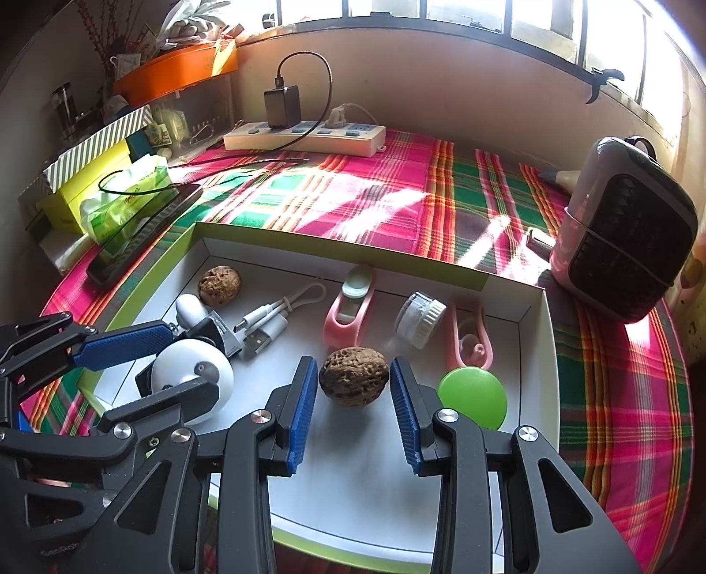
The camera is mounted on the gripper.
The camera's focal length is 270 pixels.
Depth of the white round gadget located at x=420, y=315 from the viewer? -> about 13.1 centimetres
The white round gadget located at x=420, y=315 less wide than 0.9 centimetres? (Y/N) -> N
